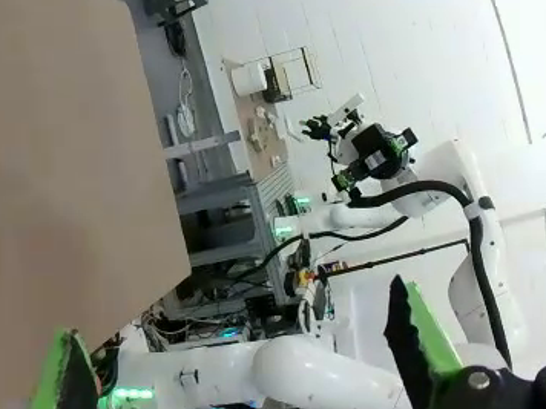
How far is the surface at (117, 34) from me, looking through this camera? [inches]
Roughly 40.0 inches.
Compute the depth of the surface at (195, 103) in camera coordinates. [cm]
Roughly 423.2 centimeters.
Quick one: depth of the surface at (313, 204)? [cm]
Roughly 320.0 centimeters.
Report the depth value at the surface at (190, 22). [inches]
Roughly 172.1 inches.
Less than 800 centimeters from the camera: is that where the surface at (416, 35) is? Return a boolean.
True
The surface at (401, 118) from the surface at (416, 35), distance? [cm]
Roughly 64.5 centimeters.
